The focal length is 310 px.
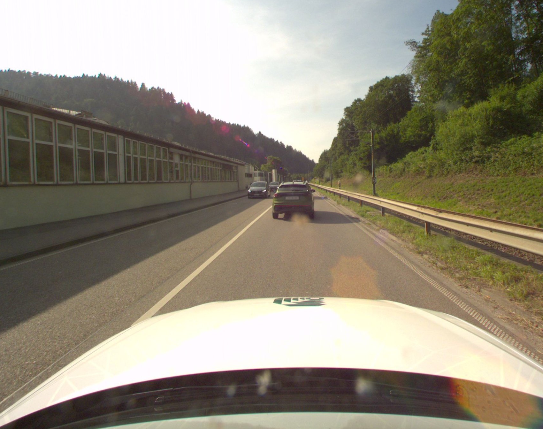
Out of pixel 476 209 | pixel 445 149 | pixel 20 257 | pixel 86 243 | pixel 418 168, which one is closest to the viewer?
pixel 20 257

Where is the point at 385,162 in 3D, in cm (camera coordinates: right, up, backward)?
(2148, 965, -5564)

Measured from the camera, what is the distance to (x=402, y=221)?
9485 mm

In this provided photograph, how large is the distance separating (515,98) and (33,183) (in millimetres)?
34285

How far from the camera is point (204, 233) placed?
380 inches

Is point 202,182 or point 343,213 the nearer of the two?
point 343,213

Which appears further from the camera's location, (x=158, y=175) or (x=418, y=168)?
(x=418, y=168)

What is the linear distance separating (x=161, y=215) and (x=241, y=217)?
3.44 metres

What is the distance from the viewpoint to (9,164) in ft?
33.6

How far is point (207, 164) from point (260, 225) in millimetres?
21155

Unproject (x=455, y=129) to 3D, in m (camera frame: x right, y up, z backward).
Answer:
(16.54, 7.52, -25.94)

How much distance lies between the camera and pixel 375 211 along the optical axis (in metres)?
12.6

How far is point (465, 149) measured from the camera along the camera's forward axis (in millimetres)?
25301

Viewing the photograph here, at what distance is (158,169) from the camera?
2043 centimetres

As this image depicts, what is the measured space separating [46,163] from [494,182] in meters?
24.6

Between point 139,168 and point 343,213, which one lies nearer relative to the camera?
point 343,213

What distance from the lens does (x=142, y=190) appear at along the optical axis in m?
18.6

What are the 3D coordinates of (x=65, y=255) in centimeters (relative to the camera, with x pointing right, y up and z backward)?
(-441, -83, -723)

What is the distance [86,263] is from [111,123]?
39.2ft

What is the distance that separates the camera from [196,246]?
775 centimetres

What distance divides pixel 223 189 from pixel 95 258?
30.9 metres

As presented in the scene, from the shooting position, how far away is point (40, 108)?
36.3 ft

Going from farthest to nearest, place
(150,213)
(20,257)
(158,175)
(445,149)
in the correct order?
(445,149) → (158,175) → (150,213) → (20,257)
